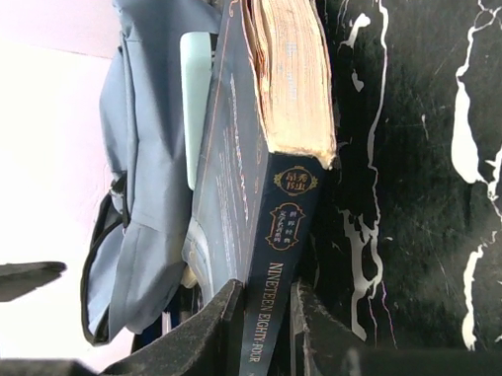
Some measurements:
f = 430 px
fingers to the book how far 0.054 metres
